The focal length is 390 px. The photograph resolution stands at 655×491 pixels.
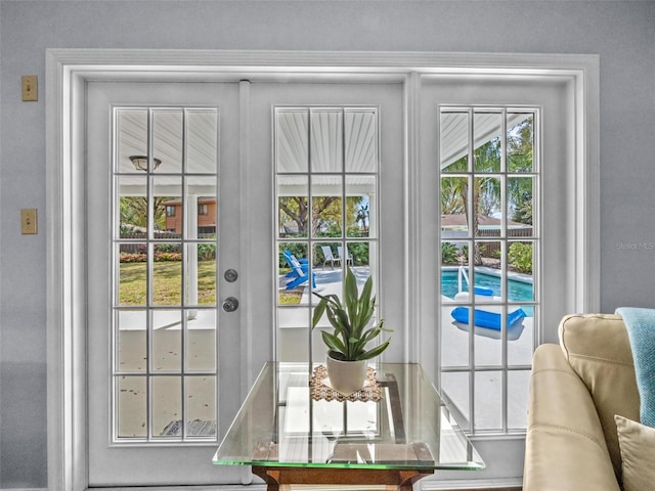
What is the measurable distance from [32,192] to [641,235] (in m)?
2.80

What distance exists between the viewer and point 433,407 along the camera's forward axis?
135 centimetres

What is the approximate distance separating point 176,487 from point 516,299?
1.88 m

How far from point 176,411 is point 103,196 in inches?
43.2

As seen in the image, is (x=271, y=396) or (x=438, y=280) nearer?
(x=271, y=396)

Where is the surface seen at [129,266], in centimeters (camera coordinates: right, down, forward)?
(-96, 10, 190)

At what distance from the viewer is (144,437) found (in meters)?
1.89

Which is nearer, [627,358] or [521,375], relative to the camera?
[627,358]

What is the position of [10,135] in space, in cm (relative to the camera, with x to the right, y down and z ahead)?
(-142, -49, 175)

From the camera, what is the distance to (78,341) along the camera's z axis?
1833 millimetres

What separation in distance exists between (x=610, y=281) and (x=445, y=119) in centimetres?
109

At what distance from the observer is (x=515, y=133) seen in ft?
6.31

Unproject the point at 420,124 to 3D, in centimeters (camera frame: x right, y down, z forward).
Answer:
(44, -57, 184)

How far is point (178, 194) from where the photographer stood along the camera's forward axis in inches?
74.5

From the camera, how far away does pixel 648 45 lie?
182 cm

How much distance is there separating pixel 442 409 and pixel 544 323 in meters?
0.91

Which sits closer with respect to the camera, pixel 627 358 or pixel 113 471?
pixel 627 358

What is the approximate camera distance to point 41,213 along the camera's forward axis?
5.74ft

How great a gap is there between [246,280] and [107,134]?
38.0 inches

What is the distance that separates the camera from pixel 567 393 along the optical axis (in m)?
1.16

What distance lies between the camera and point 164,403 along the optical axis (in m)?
1.90
